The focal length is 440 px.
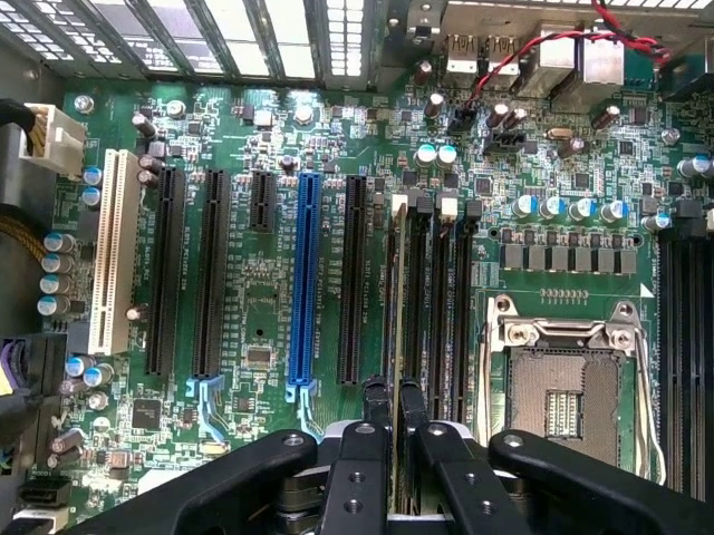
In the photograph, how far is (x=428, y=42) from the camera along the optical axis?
19.0 cm

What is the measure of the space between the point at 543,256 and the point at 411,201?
63 mm

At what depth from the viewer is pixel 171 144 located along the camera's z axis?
198 millimetres

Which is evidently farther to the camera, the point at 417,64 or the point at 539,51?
the point at 417,64

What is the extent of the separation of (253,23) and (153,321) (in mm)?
123

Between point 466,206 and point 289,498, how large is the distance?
12.9 centimetres

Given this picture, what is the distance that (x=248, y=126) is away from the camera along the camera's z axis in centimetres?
20.0

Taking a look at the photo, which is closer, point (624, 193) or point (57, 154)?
point (57, 154)

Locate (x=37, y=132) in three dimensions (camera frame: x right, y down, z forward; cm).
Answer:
(-12.5, -5.5, 17.1)

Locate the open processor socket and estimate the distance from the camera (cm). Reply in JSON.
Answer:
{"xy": [562, 400], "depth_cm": 19.2}

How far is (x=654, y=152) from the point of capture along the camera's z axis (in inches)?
7.97

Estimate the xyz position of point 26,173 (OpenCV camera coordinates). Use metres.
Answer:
(-0.142, -0.043, 0.186)

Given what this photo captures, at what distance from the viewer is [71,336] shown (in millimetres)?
187

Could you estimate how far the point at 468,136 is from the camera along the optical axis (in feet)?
0.660

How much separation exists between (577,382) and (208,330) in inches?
6.37

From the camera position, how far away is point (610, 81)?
0.174 metres

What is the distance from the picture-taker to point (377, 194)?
0.198m

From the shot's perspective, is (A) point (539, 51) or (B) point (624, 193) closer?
(A) point (539, 51)

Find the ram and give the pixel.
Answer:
(399, 290)
